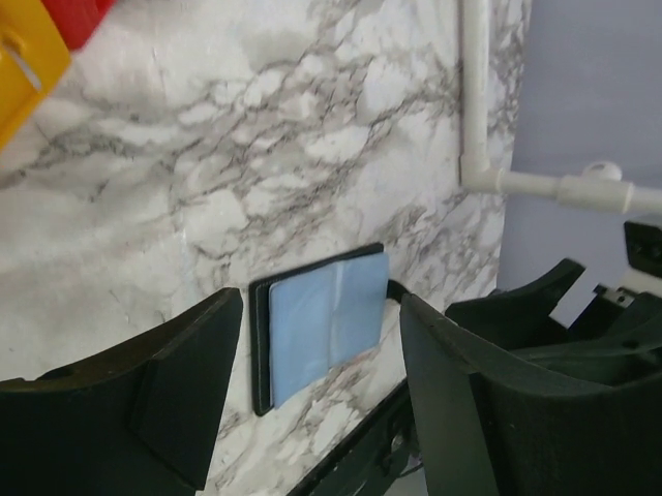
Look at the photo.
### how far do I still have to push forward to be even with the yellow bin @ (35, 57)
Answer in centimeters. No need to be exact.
4 cm.

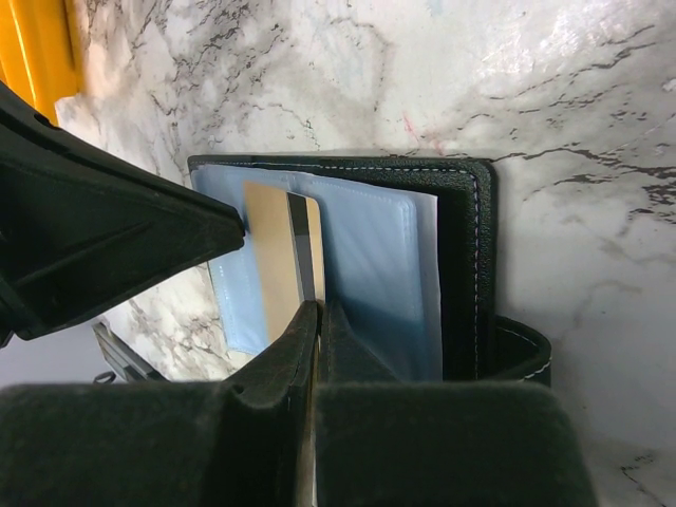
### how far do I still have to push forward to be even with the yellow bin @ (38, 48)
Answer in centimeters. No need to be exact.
19 cm.

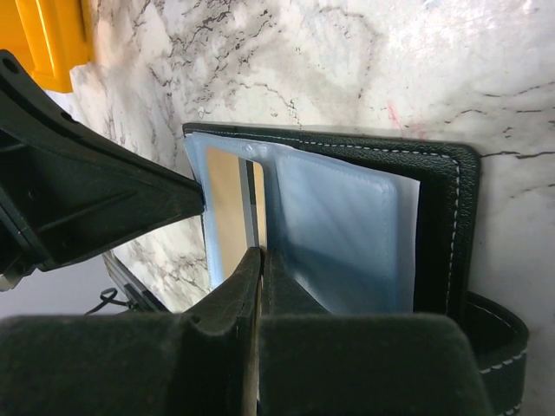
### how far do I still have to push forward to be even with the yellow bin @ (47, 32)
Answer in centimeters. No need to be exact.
19 cm.

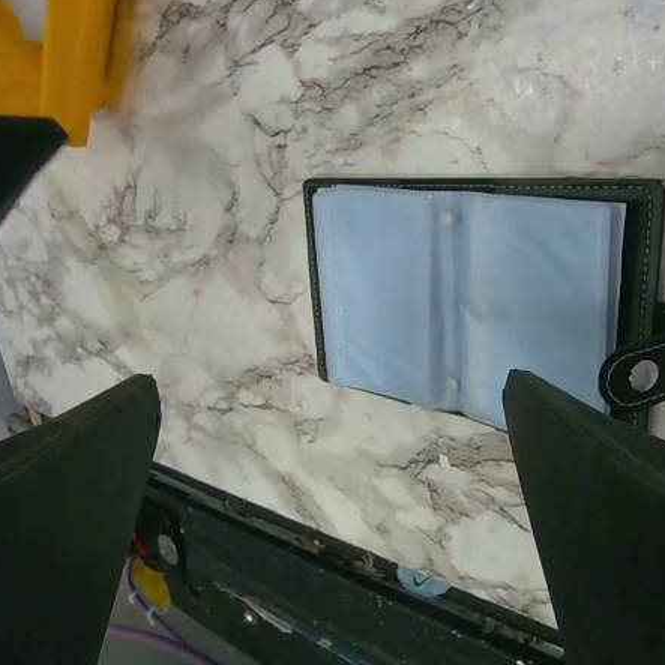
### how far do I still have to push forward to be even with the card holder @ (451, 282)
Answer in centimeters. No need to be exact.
8 cm.

